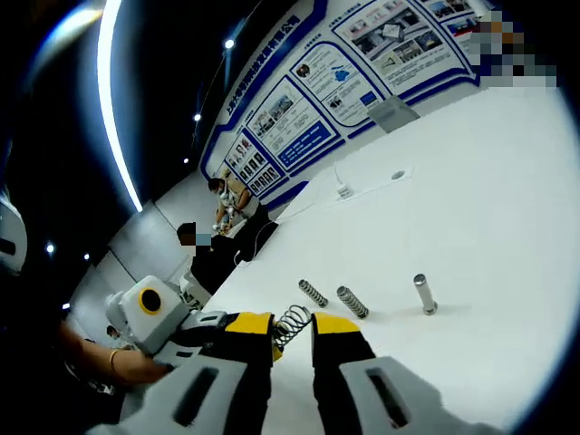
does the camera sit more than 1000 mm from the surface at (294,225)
no
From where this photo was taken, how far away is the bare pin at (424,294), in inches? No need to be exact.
Depth: 5 in.
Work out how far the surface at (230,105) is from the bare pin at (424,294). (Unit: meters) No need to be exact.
About 3.44 m, straight-line.
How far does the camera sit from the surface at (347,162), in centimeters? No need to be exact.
Approximately 95 cm.
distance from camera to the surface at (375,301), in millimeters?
216 mm.
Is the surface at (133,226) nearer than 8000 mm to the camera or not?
yes
